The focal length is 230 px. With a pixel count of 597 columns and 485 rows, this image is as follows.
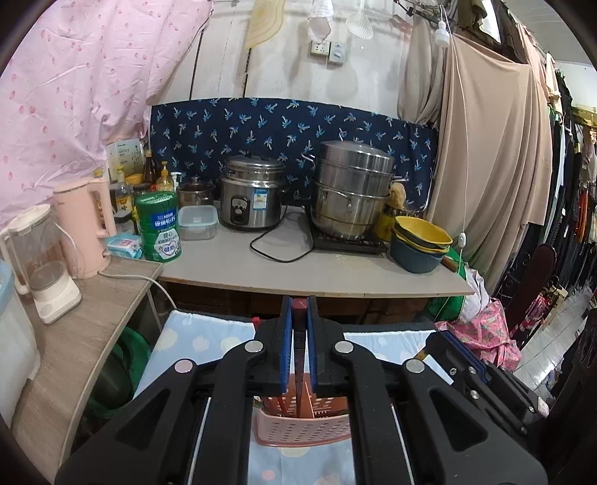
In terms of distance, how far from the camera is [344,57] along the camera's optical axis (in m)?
0.85

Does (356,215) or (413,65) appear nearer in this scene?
(356,215)

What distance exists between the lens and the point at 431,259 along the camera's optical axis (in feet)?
2.27

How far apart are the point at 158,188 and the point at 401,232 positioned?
3.136 ft

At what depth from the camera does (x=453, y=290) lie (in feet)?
2.19

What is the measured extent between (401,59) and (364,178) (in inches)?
35.71

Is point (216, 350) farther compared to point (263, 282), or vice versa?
point (263, 282)

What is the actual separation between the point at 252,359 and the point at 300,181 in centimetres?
105.3

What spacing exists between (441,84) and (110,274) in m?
1.51

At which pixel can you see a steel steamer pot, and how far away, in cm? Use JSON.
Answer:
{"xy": [351, 189], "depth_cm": 70.3}

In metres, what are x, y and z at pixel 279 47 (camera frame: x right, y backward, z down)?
(-0.097, -0.829, -0.964)

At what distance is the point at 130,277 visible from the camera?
45.7cm

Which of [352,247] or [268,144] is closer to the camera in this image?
[352,247]

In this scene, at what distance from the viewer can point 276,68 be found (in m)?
0.89

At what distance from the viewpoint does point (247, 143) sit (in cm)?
95.4

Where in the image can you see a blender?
[41,261]

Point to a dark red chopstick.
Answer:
(299, 335)

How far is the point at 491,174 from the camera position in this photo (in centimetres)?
86.5

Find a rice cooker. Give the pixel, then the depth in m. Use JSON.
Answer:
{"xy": [250, 197], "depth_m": 0.768}

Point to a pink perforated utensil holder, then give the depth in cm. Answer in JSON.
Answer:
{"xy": [302, 429], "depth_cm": 20.6}

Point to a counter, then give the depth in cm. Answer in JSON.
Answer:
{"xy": [316, 268], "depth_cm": 68.8}

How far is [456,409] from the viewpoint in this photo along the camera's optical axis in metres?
0.04

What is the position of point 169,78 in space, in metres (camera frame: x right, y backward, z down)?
(-0.660, -0.805, -0.829)
